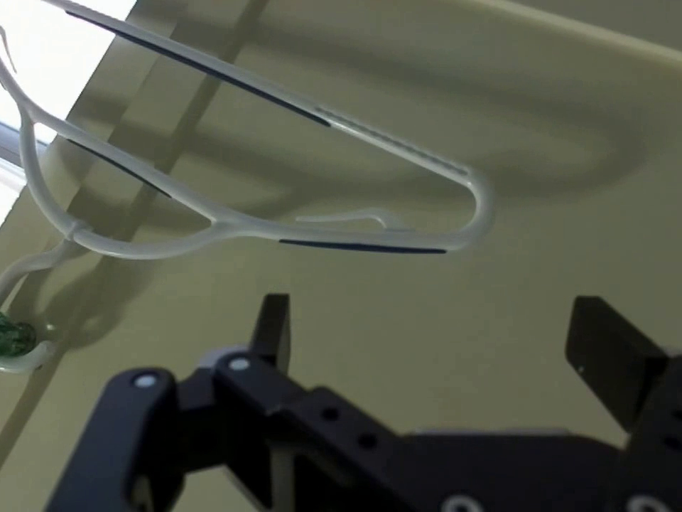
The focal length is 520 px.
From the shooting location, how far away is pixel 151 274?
1.028 feet

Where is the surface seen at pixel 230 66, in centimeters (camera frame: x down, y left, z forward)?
(-11.9, 7.0, 32.7)

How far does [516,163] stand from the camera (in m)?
0.28

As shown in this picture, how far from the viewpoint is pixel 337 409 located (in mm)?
93

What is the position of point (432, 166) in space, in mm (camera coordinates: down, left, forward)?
(-48, -49, 282)

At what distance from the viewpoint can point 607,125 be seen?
27.8 cm

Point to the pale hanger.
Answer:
(258, 227)

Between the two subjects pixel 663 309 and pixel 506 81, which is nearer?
pixel 663 309

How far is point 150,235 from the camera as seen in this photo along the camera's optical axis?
32.0 centimetres

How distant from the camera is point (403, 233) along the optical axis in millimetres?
253

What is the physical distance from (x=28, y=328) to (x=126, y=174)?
0.365ft

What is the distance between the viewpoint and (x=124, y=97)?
342mm

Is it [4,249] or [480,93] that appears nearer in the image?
[480,93]

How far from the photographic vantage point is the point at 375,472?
0.08 meters

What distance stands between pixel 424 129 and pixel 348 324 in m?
0.12

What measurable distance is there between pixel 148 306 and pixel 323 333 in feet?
0.36

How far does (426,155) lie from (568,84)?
0.280 feet

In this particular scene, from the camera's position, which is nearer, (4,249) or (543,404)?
(543,404)
